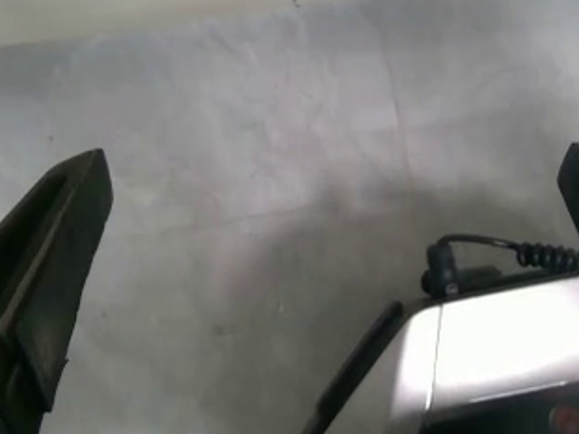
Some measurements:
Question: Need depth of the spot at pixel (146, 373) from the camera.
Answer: 74.1 cm

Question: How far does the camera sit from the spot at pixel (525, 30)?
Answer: 77.5 cm

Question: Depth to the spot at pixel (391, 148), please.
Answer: 76.9 cm

